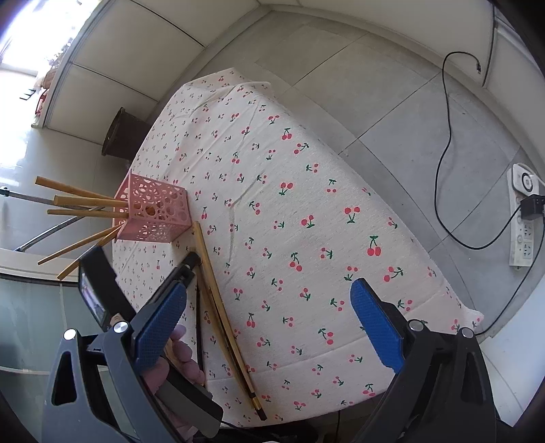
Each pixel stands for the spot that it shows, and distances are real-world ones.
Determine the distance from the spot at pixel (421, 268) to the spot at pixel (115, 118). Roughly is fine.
1.32 metres.

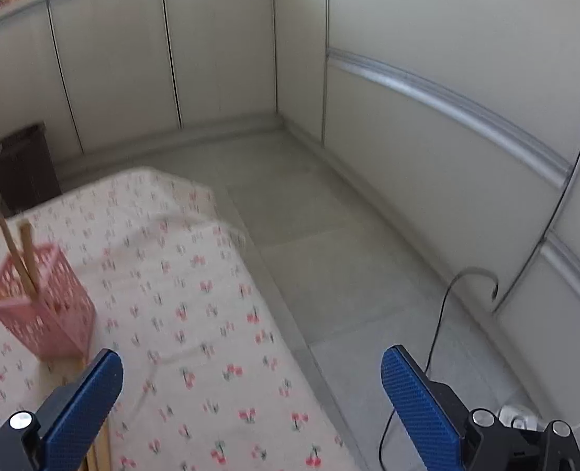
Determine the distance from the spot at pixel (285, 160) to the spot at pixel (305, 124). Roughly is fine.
0.15 metres.

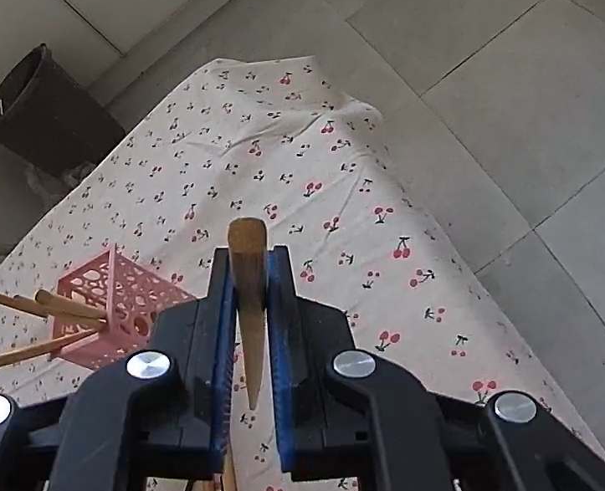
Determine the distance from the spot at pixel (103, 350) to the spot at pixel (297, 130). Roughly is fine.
0.26 metres.

